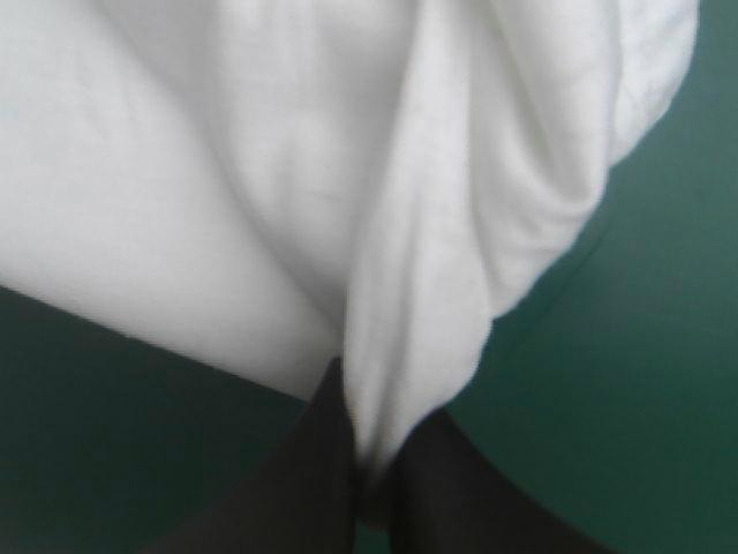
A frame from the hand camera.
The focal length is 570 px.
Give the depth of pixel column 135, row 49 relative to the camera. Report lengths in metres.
0.104
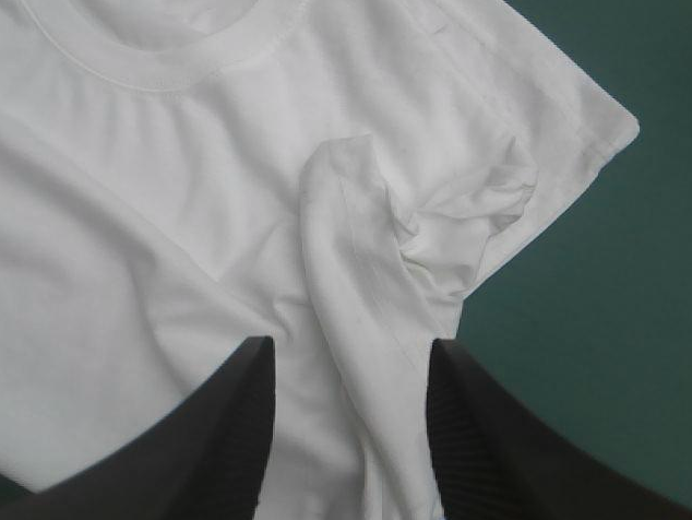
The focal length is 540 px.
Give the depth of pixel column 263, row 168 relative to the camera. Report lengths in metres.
0.270
